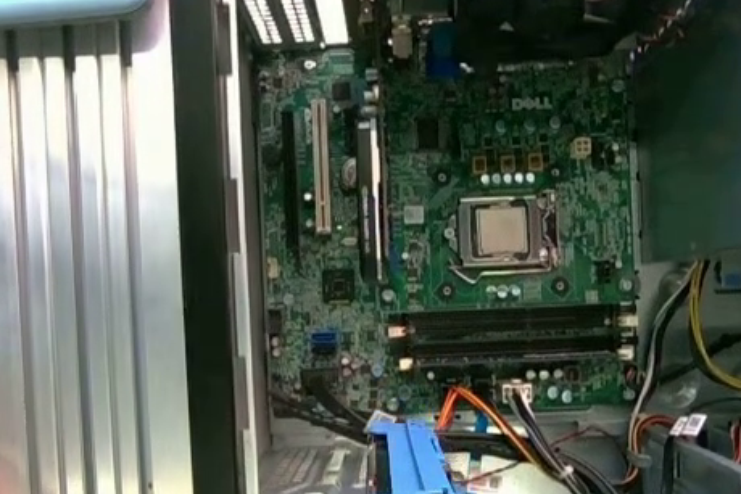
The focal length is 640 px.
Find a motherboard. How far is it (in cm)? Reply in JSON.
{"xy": [450, 230], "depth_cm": 41.7}
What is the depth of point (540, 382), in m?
0.419
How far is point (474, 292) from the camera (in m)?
0.422
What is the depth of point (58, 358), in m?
0.447
